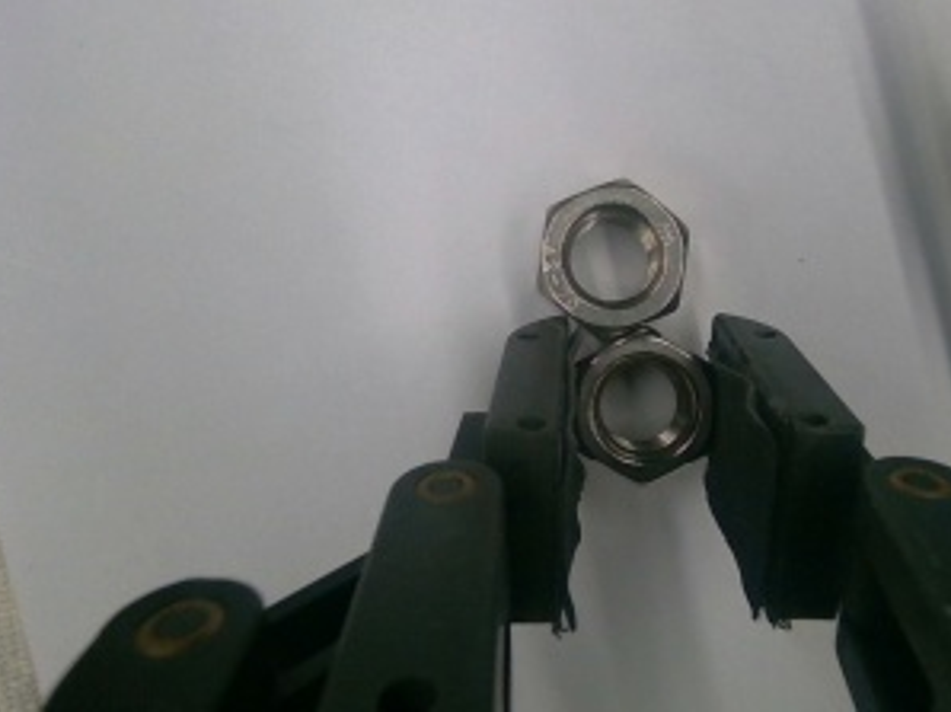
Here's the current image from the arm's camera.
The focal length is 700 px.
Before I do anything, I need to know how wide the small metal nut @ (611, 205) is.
0.021 meters
